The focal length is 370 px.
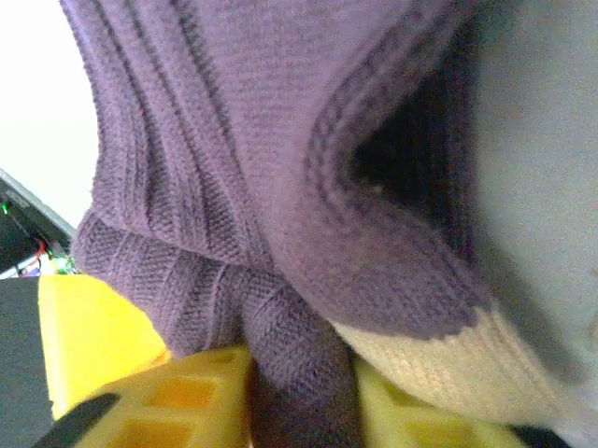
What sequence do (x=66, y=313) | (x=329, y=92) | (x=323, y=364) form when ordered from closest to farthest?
(x=329, y=92), (x=323, y=364), (x=66, y=313)

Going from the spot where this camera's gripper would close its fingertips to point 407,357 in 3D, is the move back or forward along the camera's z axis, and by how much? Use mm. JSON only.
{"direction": "back", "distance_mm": 35}

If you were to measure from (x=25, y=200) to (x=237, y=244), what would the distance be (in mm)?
392

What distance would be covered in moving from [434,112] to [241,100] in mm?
29

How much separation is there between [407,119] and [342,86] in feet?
0.033

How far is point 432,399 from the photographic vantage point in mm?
60

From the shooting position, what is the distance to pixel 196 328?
79 millimetres

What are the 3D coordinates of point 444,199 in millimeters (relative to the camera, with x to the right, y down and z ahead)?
(21, -4, 52)

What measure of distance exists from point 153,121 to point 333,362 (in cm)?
5.8

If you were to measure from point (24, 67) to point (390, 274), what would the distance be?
15.7cm

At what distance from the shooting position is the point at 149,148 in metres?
0.074

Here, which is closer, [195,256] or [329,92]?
[329,92]

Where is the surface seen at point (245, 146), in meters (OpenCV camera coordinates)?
(-0.009, -0.013, 0.061)

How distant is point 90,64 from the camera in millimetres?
71

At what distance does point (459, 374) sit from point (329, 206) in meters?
0.033

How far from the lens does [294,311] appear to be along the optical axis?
7.2 centimetres

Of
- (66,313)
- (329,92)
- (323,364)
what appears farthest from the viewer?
(66,313)

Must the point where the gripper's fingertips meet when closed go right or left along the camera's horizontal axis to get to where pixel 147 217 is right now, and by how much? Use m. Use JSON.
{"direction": "left", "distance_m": 0.033}

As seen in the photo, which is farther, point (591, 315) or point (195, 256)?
point (195, 256)

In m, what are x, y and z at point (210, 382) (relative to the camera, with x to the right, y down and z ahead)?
(-0.017, 0.030, 0.070)

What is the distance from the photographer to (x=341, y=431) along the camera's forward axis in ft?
0.226

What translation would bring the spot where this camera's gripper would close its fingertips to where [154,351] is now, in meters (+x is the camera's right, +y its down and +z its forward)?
(-0.040, 0.001, 0.004)

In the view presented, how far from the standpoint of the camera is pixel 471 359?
54mm

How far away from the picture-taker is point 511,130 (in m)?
0.042

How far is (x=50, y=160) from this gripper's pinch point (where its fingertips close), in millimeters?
184

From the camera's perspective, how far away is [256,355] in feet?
0.244

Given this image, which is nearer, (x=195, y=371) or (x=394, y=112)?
(x=394, y=112)
